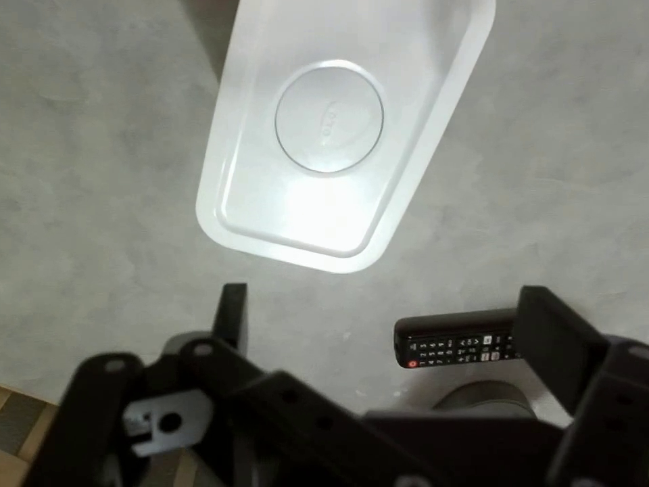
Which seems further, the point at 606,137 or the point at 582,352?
the point at 606,137

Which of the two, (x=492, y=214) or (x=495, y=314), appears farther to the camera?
(x=495, y=314)

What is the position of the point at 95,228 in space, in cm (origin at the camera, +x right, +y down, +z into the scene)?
(-20.7, -1.4, 43.6)

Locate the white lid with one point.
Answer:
(320,203)

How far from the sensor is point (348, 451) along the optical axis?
0.250 feet

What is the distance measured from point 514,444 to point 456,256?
1.298 feet

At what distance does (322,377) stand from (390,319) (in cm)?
10.7

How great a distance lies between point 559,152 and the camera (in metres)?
0.426

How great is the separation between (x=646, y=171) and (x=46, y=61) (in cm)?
49.4

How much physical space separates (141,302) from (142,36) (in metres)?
0.250

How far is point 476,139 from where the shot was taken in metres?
0.415

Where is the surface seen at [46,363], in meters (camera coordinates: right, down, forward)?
(-0.300, 0.129, 0.516)

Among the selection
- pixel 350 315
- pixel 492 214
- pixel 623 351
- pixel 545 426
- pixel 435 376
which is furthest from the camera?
pixel 435 376

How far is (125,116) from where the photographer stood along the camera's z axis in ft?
1.266

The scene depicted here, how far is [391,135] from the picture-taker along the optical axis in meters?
0.343

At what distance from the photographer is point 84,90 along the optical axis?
37.3 cm

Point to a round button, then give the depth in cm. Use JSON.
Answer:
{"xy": [328, 114], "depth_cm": 33.8}

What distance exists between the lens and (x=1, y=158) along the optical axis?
397 mm

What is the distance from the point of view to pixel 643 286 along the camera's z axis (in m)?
0.508
